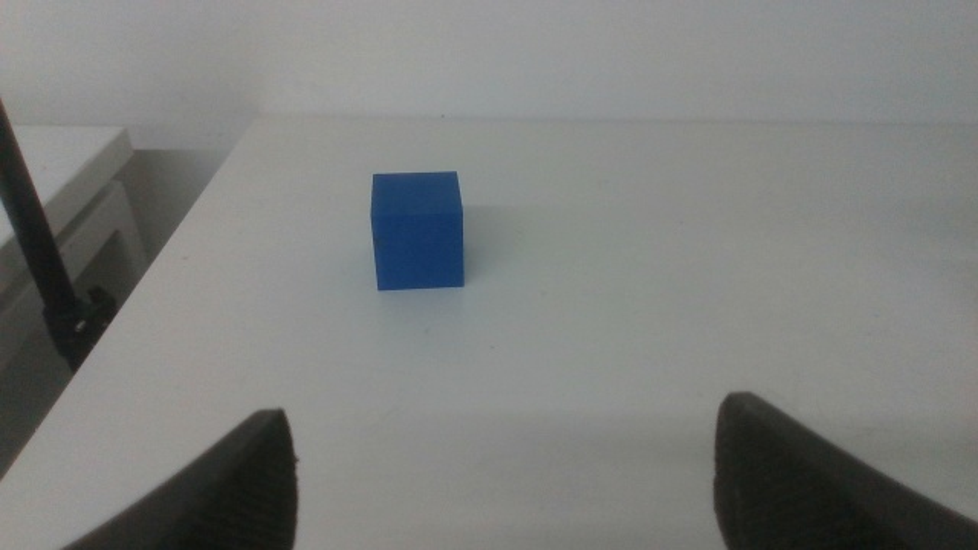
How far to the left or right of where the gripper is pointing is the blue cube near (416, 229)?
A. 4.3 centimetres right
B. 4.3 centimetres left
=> B
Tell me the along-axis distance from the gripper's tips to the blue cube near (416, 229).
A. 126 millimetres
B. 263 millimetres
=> B
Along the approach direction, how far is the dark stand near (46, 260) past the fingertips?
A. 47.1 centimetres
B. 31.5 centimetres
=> B
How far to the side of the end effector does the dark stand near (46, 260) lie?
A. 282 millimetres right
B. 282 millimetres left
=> B
